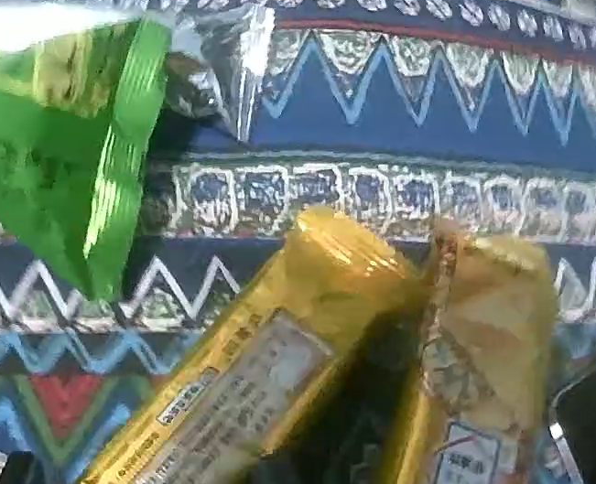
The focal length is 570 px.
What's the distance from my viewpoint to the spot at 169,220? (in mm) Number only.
173
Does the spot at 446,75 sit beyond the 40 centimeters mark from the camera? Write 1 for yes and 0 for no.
0
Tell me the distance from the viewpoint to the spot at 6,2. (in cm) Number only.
17.8
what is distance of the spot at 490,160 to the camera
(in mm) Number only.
204
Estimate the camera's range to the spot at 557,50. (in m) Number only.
0.218
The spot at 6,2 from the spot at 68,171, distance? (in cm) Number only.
9.8
